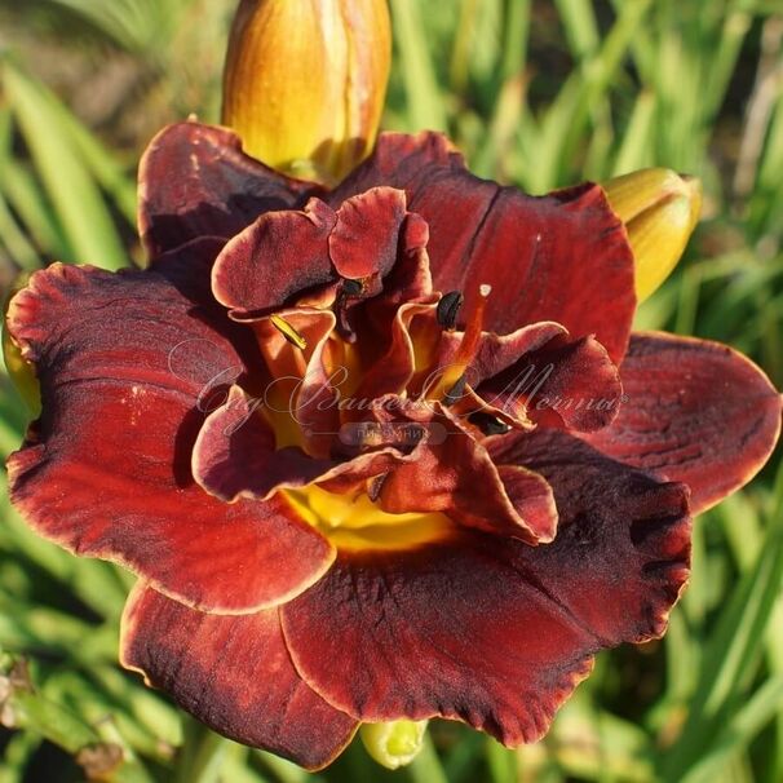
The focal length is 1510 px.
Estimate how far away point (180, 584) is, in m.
0.229
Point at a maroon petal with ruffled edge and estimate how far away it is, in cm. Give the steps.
Position in the image: (498, 602)
Edges: (308, 684), (688, 521)
Size in the image = sqrt((688 - 308)^2 + (684 - 521)^2) = 413 px
Physical size: about 6.7 cm
Depth = focal length * physical size / size in the image = 1510 * 6.7 / 413 = 24.5 cm
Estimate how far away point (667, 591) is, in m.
0.241
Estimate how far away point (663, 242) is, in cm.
29.2
